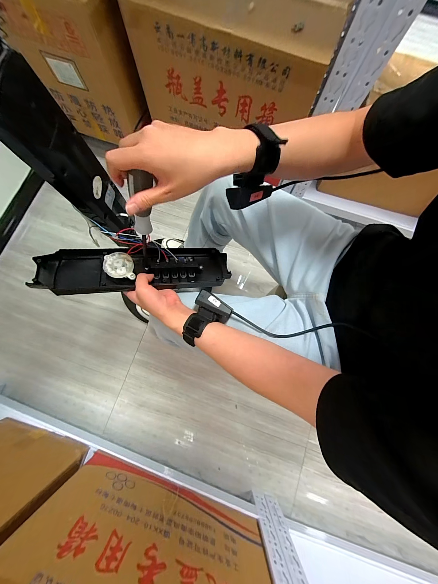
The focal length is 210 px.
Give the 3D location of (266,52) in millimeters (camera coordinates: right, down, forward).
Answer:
(121, -609, 543)

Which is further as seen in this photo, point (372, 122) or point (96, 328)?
point (96, 328)

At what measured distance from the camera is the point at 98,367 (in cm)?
92.7

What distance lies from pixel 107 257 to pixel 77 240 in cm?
84.4

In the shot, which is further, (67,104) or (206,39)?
(67,104)

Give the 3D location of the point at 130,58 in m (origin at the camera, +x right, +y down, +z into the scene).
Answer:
(-0.299, -0.788, 0.721)

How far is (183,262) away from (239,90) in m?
0.62

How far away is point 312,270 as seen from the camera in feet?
1.44

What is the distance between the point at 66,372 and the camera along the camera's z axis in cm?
93.0

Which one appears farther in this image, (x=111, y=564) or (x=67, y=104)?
(x=67, y=104)

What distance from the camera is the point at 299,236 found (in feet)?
1.52

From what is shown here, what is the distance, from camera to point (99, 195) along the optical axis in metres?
0.36

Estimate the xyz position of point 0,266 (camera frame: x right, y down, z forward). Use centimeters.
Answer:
(-105.0, -12.1, 102.8)

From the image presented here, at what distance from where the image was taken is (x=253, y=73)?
0.60 meters

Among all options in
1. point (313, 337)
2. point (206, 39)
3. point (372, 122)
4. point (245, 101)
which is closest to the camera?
point (372, 122)

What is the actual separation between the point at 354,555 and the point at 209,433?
1.936 ft

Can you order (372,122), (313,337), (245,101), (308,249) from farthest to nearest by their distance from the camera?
(245,101) > (308,249) > (313,337) > (372,122)

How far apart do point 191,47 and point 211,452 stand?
1375 mm

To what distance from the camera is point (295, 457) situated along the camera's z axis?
882 millimetres

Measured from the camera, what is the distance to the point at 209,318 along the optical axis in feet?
1.25

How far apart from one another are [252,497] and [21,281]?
4.544 feet

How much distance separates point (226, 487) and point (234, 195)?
1.05 meters

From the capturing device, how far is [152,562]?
45.9 cm
